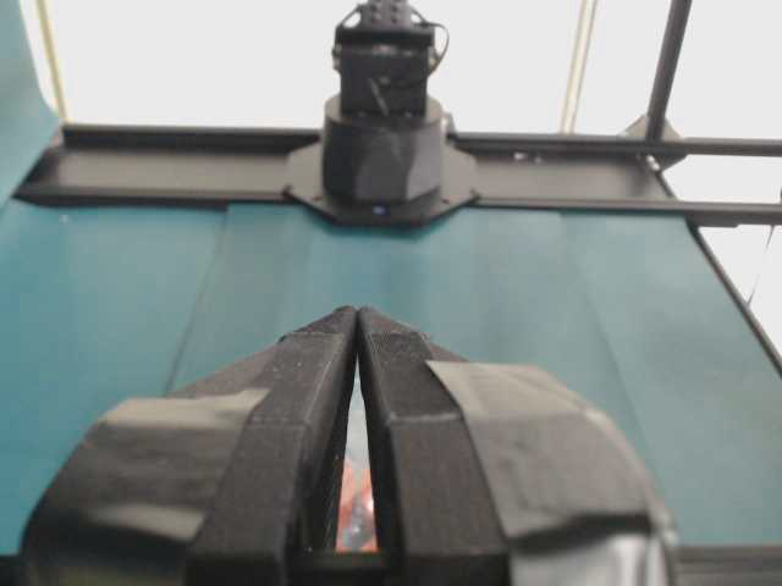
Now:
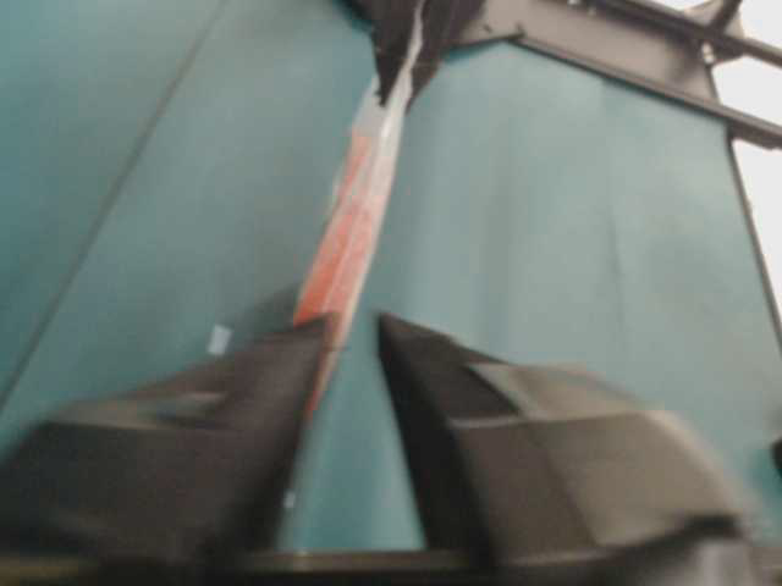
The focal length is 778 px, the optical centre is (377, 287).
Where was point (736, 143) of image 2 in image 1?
[701, 229]
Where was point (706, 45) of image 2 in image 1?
[650, 156]
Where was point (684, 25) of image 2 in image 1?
[624, 145]
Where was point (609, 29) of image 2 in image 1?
[556, 170]
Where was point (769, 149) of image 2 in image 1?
[734, 226]
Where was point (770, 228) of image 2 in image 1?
[754, 292]
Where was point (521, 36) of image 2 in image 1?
[476, 198]
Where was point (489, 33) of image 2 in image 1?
[448, 204]
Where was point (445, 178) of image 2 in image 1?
[437, 333]
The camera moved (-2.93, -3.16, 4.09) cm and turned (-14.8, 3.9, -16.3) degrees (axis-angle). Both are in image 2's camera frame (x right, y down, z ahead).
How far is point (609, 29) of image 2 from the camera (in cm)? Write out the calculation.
In image 1: (556, 170)
Lens distortion: small
With the camera's turn undone = (556, 170) rotated by (14.8, -3.9, 16.3) degrees = (568, 10)
Parallax in x = 568 - 609 = -41 px
Pixels from centre = 568 - 377 = 191 px
Depth = (focal length * move right - pixels from centre * move ahead) / parallax = (778 * (-2.93) - 191 * 4.09) / (-41) = (-2279.54 - 781.19) / (-41) = -3060.73 / (-41) = 74.7 cm
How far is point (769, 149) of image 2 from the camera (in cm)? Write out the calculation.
In image 1: (734, 226)
Lens distortion: small
With the camera's turn undone = (734, 226) rotated by (14.8, -3.9, 16.3) degrees = (715, 122)
Parallax in x = 715 - 769 = -54 px
Pixels from centre = 715 - 377 = 338 px
Depth = (focal length * move right - pixels from centre * move ahead) / parallax = (778 * (-2.93) - 338 * 4.09) / (-54) = (-2279.54 - 1382.42) / (-54) = -3661.96 / (-54) = 67.8 cm
